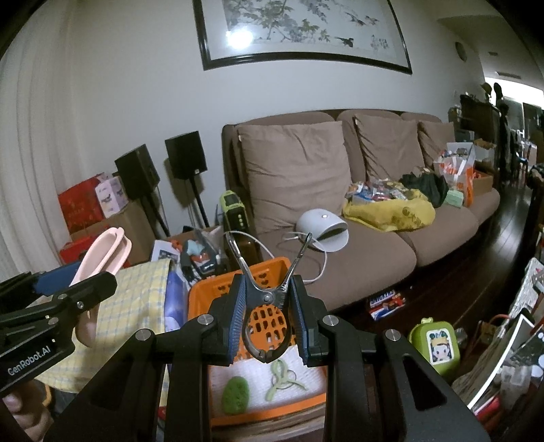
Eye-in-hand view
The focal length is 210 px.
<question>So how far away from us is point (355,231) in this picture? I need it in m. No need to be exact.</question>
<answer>0.80 m</answer>
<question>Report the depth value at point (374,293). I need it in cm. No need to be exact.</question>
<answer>65 cm</answer>
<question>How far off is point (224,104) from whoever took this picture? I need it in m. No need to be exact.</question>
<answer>1.04 m</answer>
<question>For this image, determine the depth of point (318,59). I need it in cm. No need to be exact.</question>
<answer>101 cm</answer>
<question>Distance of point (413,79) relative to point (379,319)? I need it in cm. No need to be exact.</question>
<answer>194 cm</answer>
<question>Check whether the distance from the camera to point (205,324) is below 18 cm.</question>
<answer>yes</answer>
